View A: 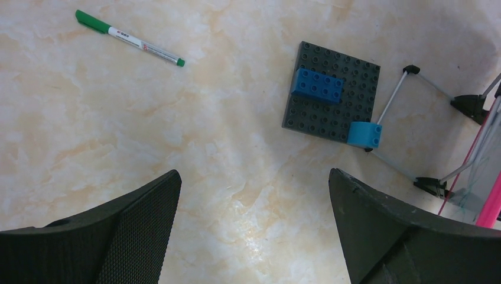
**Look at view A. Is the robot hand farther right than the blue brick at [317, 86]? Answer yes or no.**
No

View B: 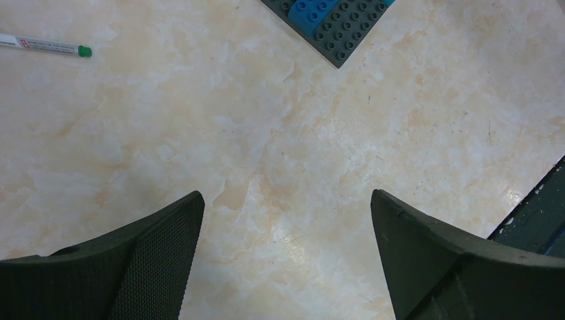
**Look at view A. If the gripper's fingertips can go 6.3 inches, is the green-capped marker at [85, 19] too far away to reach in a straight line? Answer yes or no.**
Yes

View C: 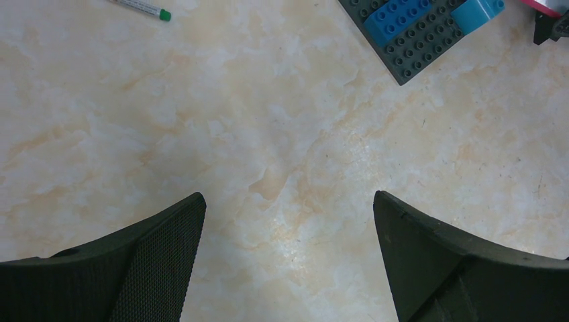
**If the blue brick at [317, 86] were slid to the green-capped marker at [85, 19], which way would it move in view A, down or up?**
Up

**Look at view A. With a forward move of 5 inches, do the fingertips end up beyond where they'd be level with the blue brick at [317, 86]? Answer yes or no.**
No

